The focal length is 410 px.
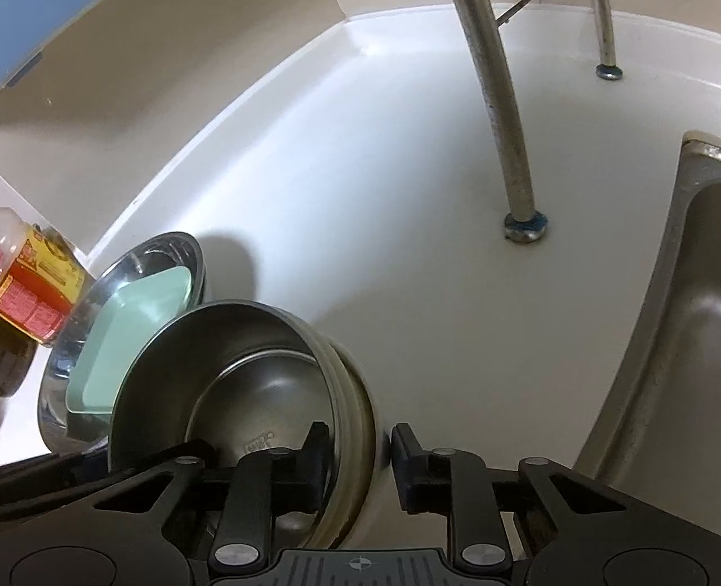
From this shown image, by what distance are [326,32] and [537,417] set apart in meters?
0.551

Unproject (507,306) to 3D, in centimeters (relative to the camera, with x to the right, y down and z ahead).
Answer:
(8.1, 0.6, 22.6)

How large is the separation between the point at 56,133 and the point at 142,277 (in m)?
0.184

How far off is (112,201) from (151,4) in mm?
226

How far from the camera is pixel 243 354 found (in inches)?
6.91

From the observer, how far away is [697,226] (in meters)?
0.256

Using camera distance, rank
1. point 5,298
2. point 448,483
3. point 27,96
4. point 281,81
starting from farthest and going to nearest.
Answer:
point 281,81 → point 5,298 → point 27,96 → point 448,483

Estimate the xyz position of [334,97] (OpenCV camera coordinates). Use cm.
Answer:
(-3.3, -25.5, 51.4)

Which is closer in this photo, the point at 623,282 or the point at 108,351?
the point at 623,282

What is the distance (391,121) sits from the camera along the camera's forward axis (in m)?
0.408

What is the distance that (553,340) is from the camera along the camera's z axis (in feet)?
0.667

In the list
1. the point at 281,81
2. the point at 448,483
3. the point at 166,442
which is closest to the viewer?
the point at 448,483

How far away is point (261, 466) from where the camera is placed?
0.087 m

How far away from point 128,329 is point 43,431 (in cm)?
12.4

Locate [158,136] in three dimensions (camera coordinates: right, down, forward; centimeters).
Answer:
(-21.9, -17.6, 40.9)

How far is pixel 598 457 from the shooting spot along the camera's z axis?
0.549 feet

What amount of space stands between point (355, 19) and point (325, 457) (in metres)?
0.597

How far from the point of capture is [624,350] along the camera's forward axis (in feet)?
0.601

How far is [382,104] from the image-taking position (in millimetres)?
443

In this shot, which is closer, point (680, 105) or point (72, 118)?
point (680, 105)

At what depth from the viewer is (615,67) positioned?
0.320 m

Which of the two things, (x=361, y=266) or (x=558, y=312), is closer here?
(x=558, y=312)

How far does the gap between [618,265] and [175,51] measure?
46.5 cm
